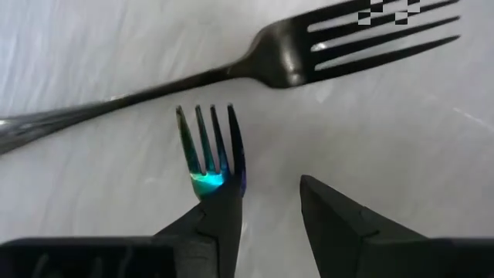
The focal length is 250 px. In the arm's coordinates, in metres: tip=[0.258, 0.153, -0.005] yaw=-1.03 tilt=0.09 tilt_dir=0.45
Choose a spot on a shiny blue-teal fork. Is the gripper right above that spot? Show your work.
Shiny blue-teal fork: pixel (210, 177)
Going straight down, the gripper lands at: (272, 184)
Gap right in the image ≈ -0.026 m
Gap up in the image ≈ 0.005 m
Image right, in the arm's axes = (cos(yaw), sin(yaw)) = (cos(-1.03), sin(-1.03)) = (0.515, -0.857)
Image up, in the arm's axes = (-sin(yaw), cos(yaw)) = (0.857, 0.515)
Move = gap right · image right + gap up · image up = -0.026 · (0.515, -0.857) + 0.005 · (0.857, 0.515) = (-0.009, 0.025) m
New position = tip + move = (0.258, 0.153) + (-0.009, 0.025) = (0.249, 0.178) m
Distance to move = √((-0.009)² + 0.025²) = 0.027 m
Lined up (within 0.02 m)? 0.027 ≥ 0.02, so no
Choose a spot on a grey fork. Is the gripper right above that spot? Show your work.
Grey fork: pixel (280, 61)
Going straight down, the gripper lands at: (272, 184)
Gap right in the image ≈ 0.002 m
Gap up in the image ≈ 0.052 m
Image right, in the arm's axes = (cos(yaw), sin(yaw)) = (cos(-1.03), sin(-1.03)) = (0.515, -0.857)
Image up, in the arm's axes = (-sin(yaw), cos(yaw)) = (0.857, 0.515)
Move = gap right · image right + gap up · image up = 0.002 · (0.515, -0.857) + 0.052 · (0.857, 0.515) = (0.046, 0.025) m
New position = tip + move = (0.258, 0.153) + (0.046, 0.025) = (0.304, 0.178) m
Distance to move = √(0.046² + 0.025²) = 0.052 m
Lined up (within 0.02 m)? 0.052 ≥ 0.02, so no
